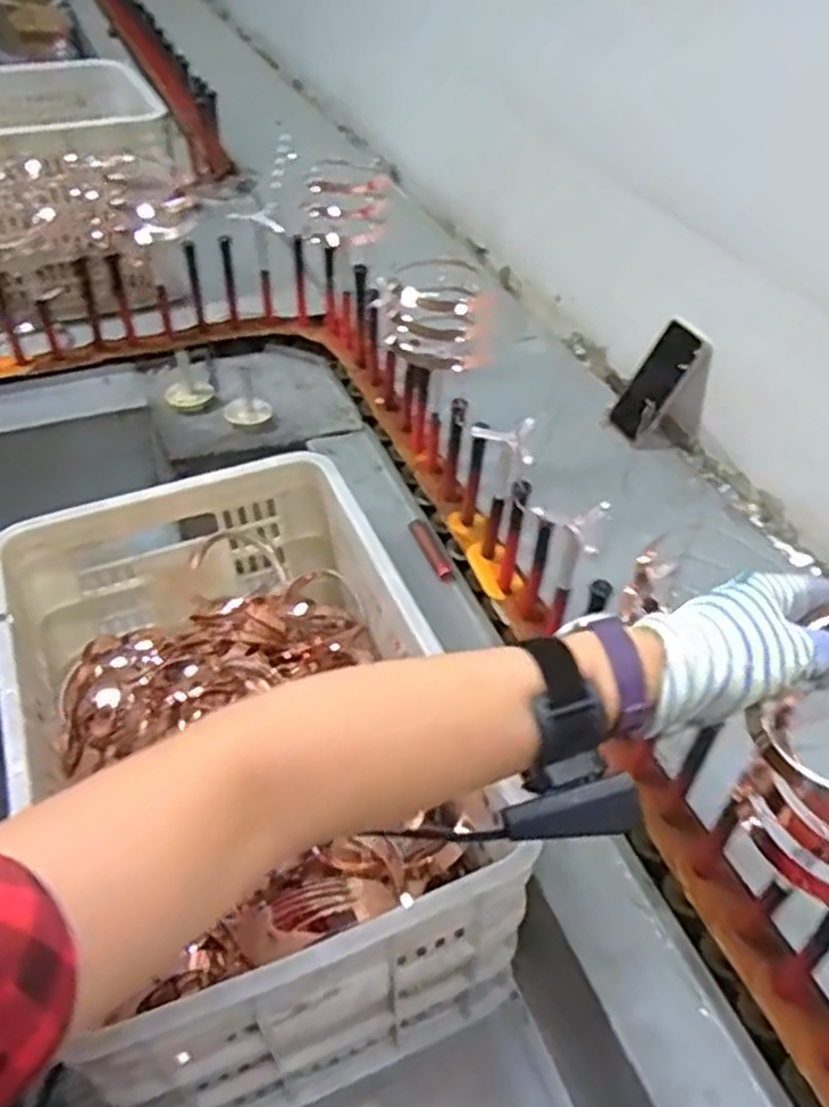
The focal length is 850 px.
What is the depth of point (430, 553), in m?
0.984
